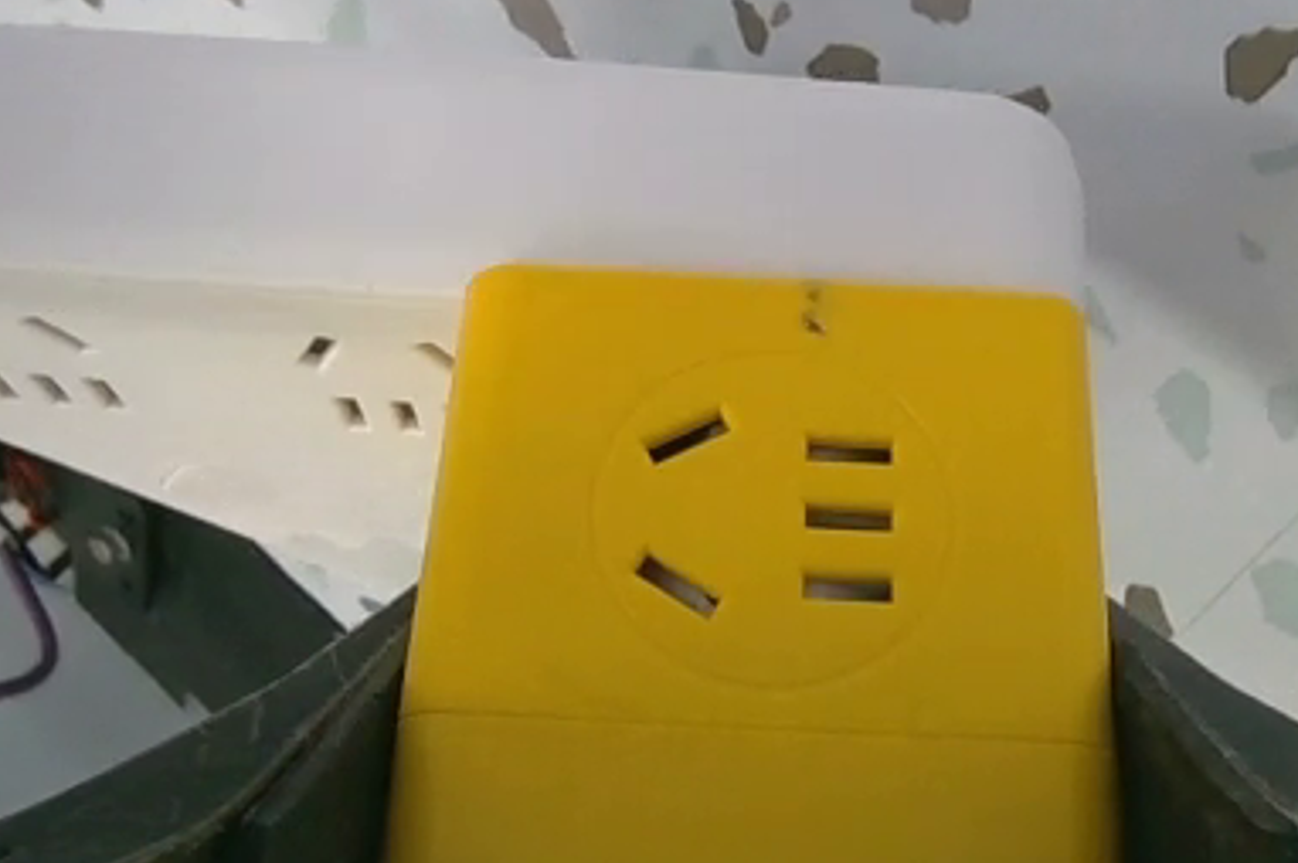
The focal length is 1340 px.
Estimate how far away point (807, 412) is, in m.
0.116
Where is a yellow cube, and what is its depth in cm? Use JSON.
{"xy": [756, 735], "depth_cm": 10.5}
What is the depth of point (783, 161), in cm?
13.3
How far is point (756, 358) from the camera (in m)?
0.118
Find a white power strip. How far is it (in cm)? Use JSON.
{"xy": [174, 266], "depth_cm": 12.7}
